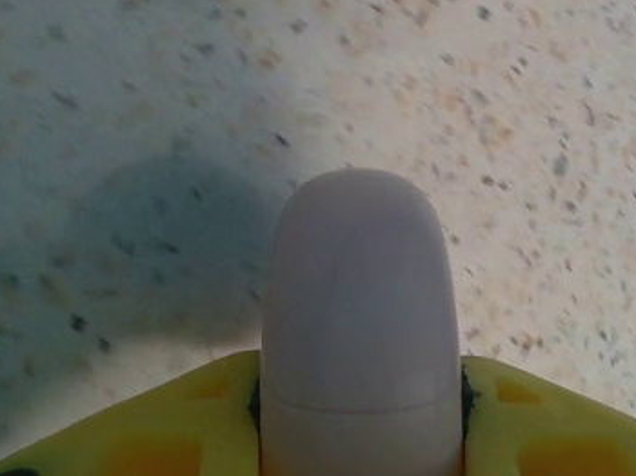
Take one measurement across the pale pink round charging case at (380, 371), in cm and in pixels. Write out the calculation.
Physical span: about 2.2 cm
Edge pixels: (260, 371), (462, 371)
Span in the image = 462 - 260 = 202 px
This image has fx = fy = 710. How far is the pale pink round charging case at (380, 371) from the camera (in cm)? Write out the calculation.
Depth = focal length * physical span / span in the image = 710 * 2.2 / 202 = 7.7 cm
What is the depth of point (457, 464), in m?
0.074
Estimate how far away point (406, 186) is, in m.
0.082
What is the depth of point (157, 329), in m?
0.106
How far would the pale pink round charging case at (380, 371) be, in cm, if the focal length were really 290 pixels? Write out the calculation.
Depth = focal length * physical span / span in the image = 290 * 2.2 / 202 = 3.2 cm
